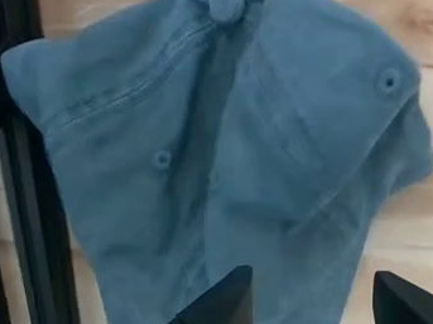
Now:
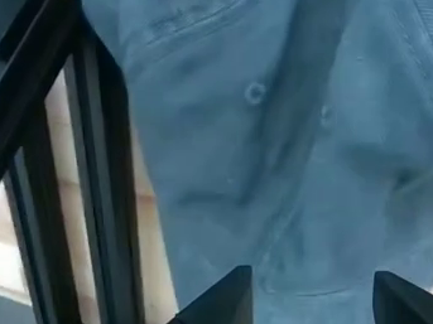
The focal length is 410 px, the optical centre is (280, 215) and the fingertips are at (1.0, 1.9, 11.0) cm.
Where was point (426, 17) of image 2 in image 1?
[277, 102]
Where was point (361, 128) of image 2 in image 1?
[239, 188]
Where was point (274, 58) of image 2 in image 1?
[177, 129]
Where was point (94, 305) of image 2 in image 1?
out of view
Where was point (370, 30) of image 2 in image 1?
[240, 112]
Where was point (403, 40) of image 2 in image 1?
[263, 120]
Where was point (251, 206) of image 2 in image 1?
[168, 255]
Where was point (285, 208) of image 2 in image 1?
[197, 255]
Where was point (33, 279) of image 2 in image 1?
out of view
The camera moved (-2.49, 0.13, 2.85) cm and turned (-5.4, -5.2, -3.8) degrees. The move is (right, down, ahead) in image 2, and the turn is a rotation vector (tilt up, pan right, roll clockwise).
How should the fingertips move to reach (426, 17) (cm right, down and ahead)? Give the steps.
In image 1: (277, 102)
Lens distortion: small
Corrected for the turn = (277, 102) rotated by (5.4, 5.2, 3.8) degrees = (324, 60)
Disparity in x = 324 - 426 = -102 px
Pixels from centre = 324 - 280 = 44 px
Depth = (focal length * move right - pixels from centre * move ahead) / disparity = (410 * (-2.49) - 44 * 2.85) / (-102) = (-1020.9 - 125.4) / (-102) = -1146.3 / (-102) = 11.2 cm
Right of the camera = (x - centre x) * depth / focal length = (426 - 280) * 11.2 / 410 = 4.0 cm
Down from the camera = (y - centre y) * depth / focal length = (17 - 215) * 11.2 / 410 = -5.4 cm
From the fingertips = (right, down, depth) - fingertips = (4.0, -5.4, 11.2) - (1.0, 1.9, 11.0) = (3.0, -7.3, 0.2) cm
Between the fingers? no
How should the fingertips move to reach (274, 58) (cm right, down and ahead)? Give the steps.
In image 1: (177, 129)
Lens distortion: small
Corrected for the turn = (177, 129) rotated by (5.4, 5.2, 3.8) degrees = (221, 84)
Disparity in x = 221 - 274 = -53 px
Pixels from centre = 221 - 280 = -59 px
Depth = (focal length * move right - pixels from centre * move ahead) / disparity = (410 * (-2.49) - (-59) * 2.85) / (-53) = (-1020.9 - (-168.15)) / (-53) = -852.75 / (-53) = 16.1 cm
Right of the camera = (x - centre x) * depth / focal length = (274 - 280) * 16.1 / 410 = -0.2 cm
Down from the camera = (y - centre y) * depth / focal length = (58 - 215) * 16.1 / 410 = -6.2 cm
From the fingertips = (right, down, depth) - fingertips = (-0.2, -6.2, 16.1) - (1.0, 1.9, 11.0) = (-1.2, -8.1, 5.1) cm
Between the fingers? no
